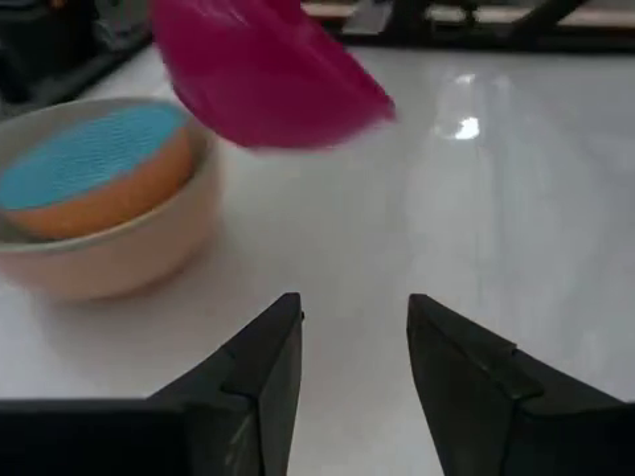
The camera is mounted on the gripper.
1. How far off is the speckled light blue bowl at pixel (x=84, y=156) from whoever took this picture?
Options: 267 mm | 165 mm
267 mm
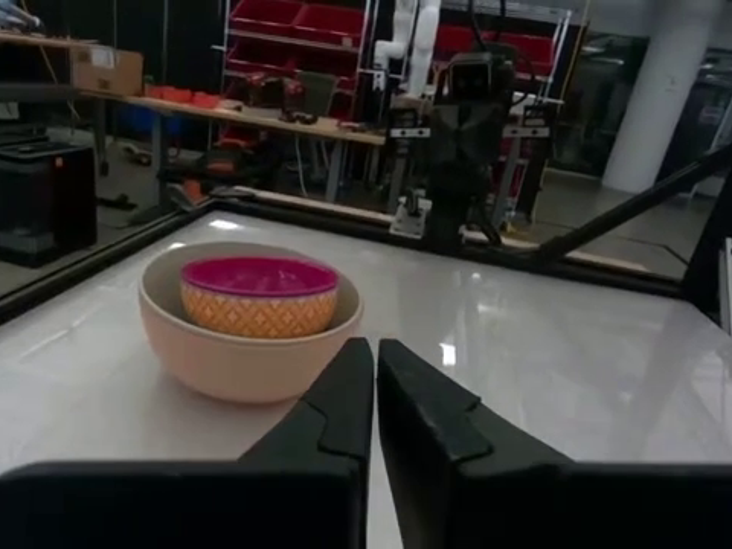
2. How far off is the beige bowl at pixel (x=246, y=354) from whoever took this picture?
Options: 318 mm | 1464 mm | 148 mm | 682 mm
318 mm
